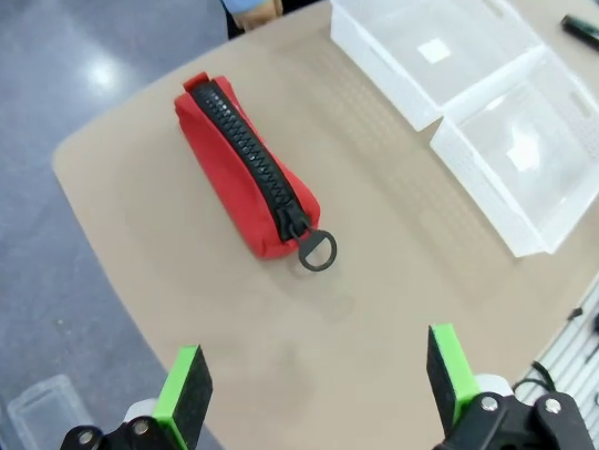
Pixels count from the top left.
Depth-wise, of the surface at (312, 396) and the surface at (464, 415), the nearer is the surface at (464, 415).
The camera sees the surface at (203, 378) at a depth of 13 centimetres.
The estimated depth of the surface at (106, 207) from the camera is 44 centimetres.
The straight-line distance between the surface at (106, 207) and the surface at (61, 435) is 117 centimetres.
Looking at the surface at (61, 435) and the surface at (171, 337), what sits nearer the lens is the surface at (171, 337).
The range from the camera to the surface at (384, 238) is 47 centimetres.
